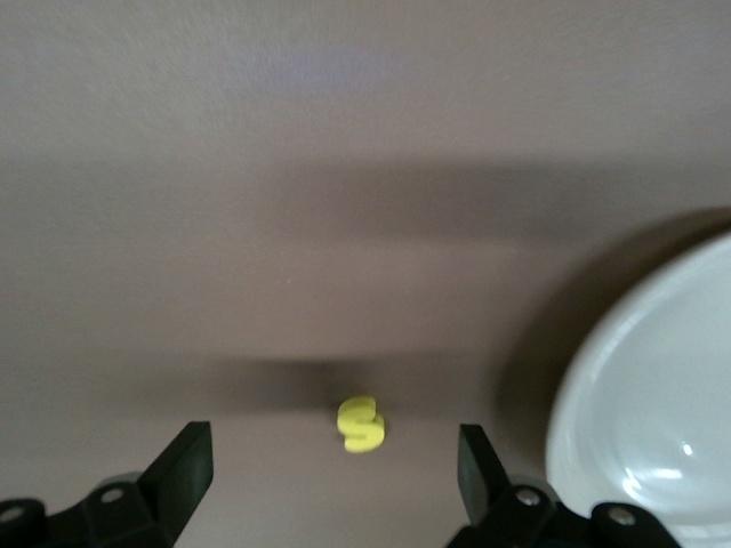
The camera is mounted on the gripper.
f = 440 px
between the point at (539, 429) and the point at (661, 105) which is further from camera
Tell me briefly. The point at (539, 429), I'd say.
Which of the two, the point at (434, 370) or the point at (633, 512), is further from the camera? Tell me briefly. The point at (434, 370), by depth.
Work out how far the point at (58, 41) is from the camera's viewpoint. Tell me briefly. 16cm from the camera.
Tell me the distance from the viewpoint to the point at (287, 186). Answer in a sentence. It's roughly 17cm from the lens.
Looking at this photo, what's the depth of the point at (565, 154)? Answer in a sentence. It's roughly 17cm from the lens.
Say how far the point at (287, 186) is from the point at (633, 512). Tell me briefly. Somewhere around 15cm.
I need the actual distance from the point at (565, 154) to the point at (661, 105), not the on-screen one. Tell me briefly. roughly 4cm
